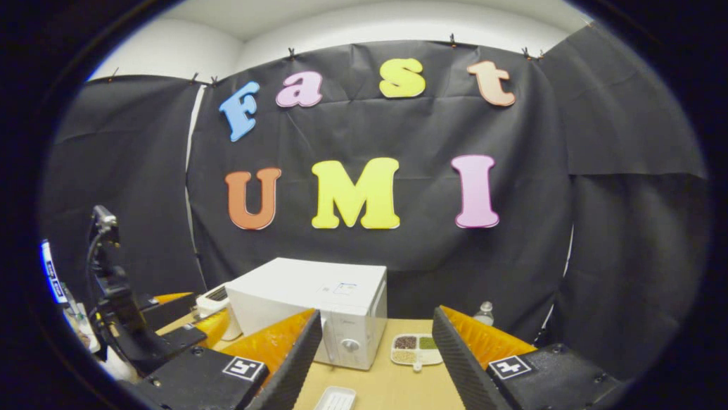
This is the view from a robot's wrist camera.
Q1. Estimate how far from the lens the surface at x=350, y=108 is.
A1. 88.7 cm

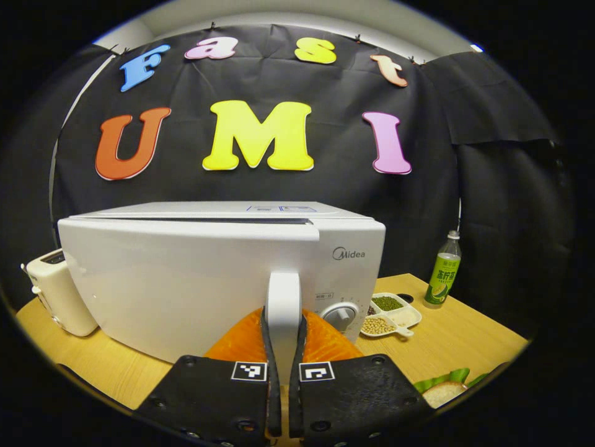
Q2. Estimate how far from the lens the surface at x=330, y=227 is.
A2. 15.6 cm

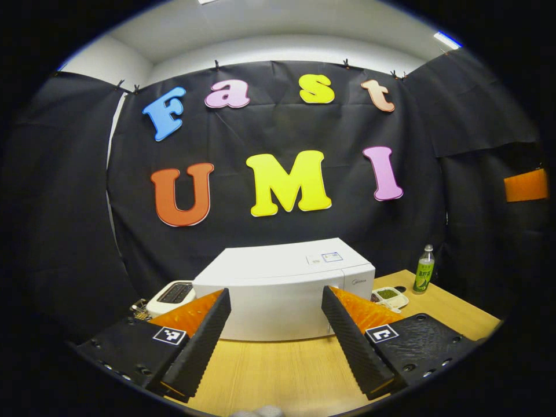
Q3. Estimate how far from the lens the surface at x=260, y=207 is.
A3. 74.2 cm

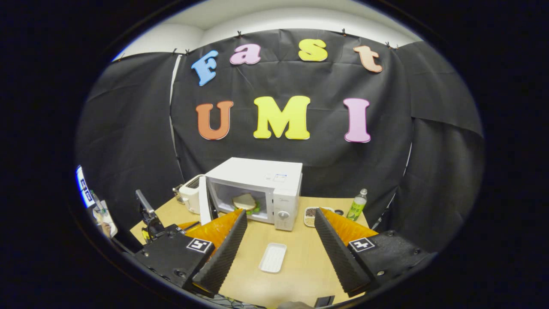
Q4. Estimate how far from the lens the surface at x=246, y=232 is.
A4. 50.3 cm

